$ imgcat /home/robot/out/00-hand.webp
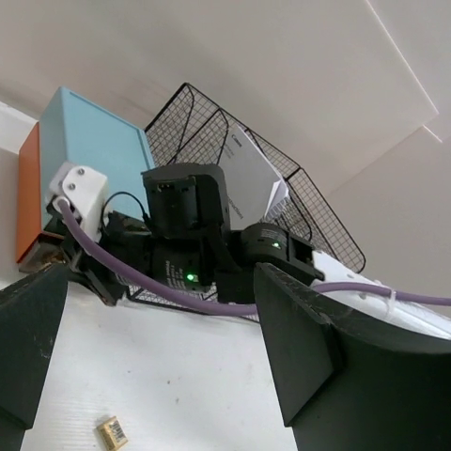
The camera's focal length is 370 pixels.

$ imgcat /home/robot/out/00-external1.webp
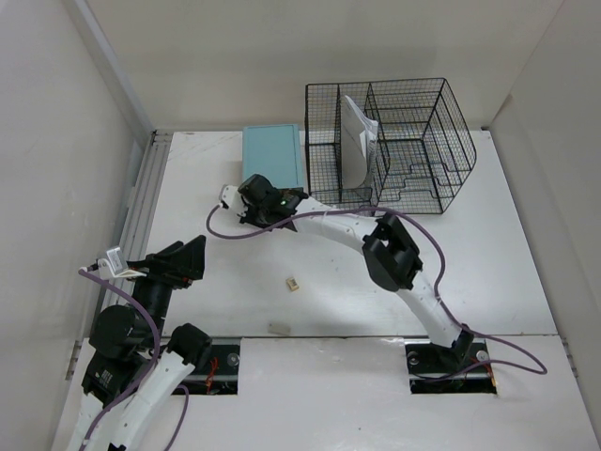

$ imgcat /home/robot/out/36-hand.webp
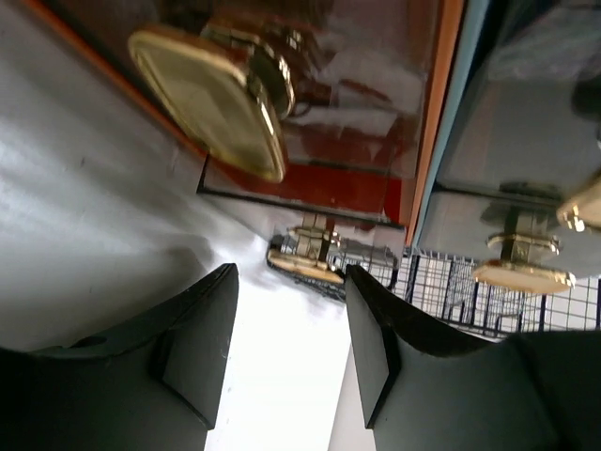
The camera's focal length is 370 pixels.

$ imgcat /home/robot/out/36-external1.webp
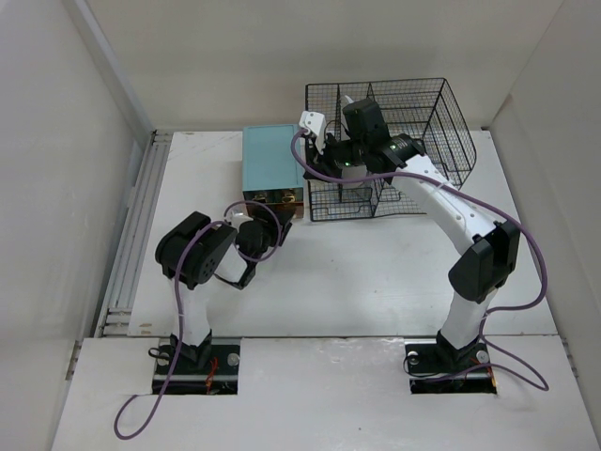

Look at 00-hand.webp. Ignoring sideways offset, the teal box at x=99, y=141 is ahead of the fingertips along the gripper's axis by 34.6 cm.
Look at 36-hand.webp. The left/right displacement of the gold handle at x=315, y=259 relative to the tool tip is 1.1 cm to the right.
